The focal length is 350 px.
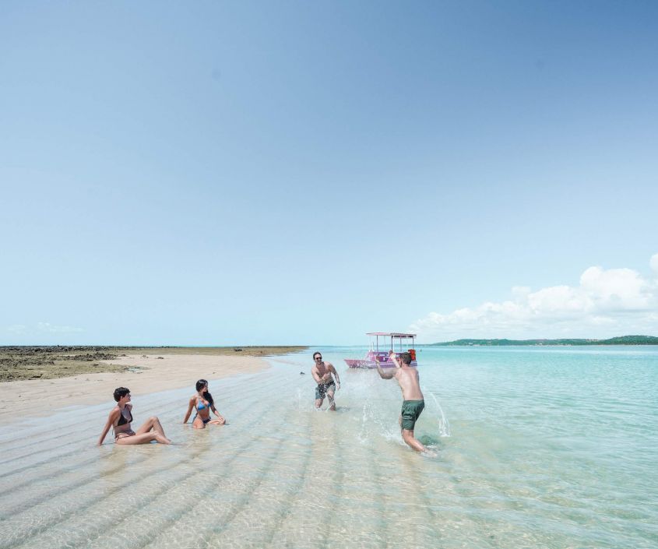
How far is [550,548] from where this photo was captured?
4914 millimetres

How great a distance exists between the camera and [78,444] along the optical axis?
30.5 feet

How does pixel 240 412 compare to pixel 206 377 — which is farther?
pixel 206 377

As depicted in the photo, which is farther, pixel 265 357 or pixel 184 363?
pixel 265 357

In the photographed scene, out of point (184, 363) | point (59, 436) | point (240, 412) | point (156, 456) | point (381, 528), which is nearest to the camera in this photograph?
point (381, 528)

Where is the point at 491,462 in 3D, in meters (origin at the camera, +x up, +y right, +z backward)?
(-4.62, 4.00, -8.70)

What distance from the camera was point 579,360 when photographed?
218ft

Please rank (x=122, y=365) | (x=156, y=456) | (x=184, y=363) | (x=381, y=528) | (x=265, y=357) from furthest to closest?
(x=265, y=357)
(x=184, y=363)
(x=122, y=365)
(x=156, y=456)
(x=381, y=528)

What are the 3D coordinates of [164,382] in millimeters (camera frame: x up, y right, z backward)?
(-7357, -11167, -24047)

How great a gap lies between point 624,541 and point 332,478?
15.6 feet

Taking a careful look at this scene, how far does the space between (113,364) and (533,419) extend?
37867mm

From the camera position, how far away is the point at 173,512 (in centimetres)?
546

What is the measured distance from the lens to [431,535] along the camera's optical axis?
5.08 m

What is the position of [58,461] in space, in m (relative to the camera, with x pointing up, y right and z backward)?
(-4.16, -6.02, -7.88)

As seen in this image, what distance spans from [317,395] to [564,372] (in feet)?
120

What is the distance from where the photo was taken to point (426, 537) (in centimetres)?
502

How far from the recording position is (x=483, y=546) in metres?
4.90

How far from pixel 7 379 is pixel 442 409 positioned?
26024mm

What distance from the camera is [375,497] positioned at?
629 cm

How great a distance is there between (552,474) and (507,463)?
954 mm

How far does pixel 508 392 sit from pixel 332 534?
21.2 metres

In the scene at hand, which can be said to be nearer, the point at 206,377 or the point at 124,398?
the point at 124,398

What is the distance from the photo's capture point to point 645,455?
966 cm
